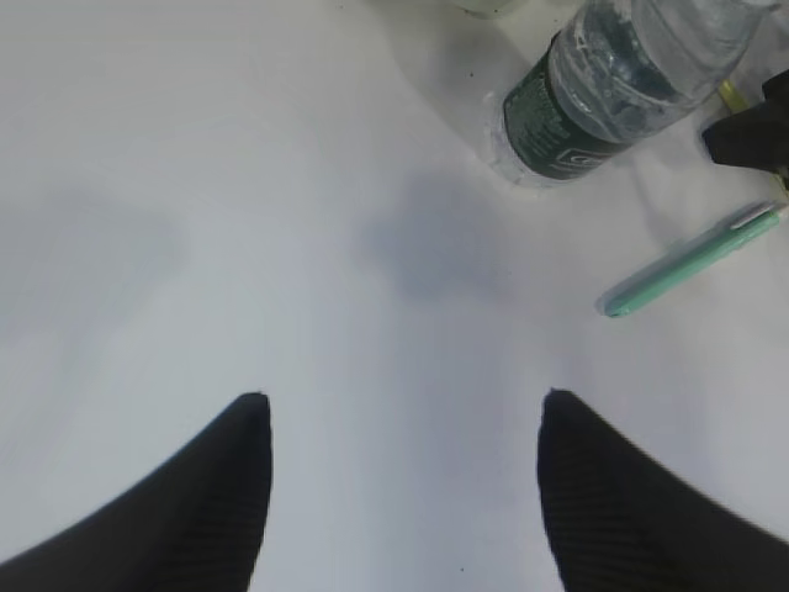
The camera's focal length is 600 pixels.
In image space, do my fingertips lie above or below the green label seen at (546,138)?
below
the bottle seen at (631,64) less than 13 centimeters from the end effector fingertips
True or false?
false
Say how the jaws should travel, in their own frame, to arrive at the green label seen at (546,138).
6.5 centimeters right; 3.2 centimeters up; 17.9 centimeters forward
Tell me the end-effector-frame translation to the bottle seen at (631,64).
8.3 centimeters right; 6.5 centimeters up; 13.4 centimeters forward
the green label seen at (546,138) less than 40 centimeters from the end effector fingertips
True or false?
true
